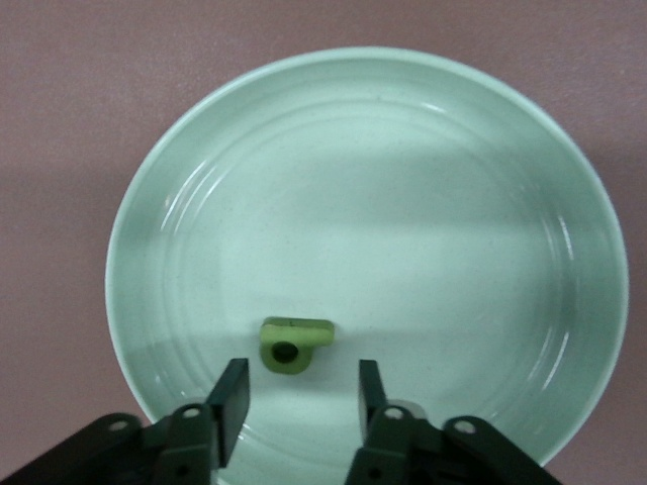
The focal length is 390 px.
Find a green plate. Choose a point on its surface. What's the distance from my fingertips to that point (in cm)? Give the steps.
Where the fingertips would meet: pixel (302, 394), depth ~ 16.4 cm
Green plate: pixel (404, 201), depth ~ 16.1 cm
Ahead = object depth - fingertip depth = 16.1 - 16.4 = -0.3 cm
Right of the fingertips ~ 4.2 cm
Down from the fingertips ~ -8.1 cm
Straight-line distance = sqrt(ahead**2 + right**2 + down**2) = sqrt((-0.3)**2 + 4.2**2 + (-8.1)**2) = 9.1 cm
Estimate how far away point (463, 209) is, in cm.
16.0
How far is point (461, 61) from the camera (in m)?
0.151
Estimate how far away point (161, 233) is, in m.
0.162
